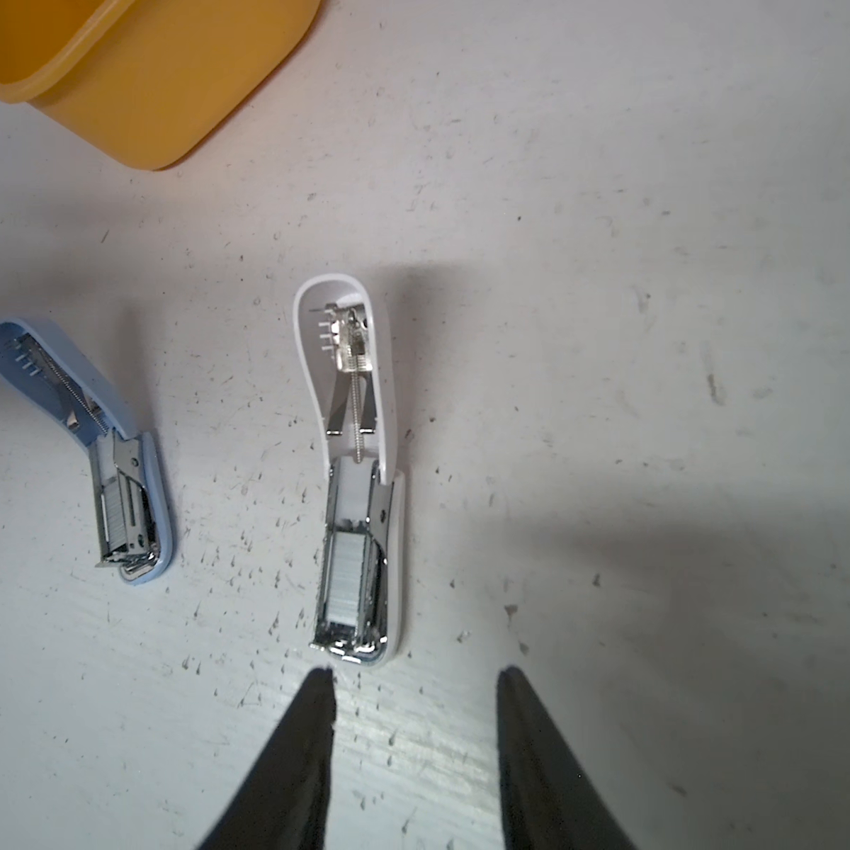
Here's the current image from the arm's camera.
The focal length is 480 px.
How much reach is still needed along the approach axis to get level with the white plastic mini stapler at <361, 472>?
Answer: 2.6 inches.
Give me the side offset to the white plastic mini stapler at <361, 472>, measured from the fingertips.
Answer: 0.6 inches to the left.
What's the image-vertical offset of the white plastic mini stapler at <361, 472> from the gripper's line in the wrist camera?
Answer: 0.2 inches up.
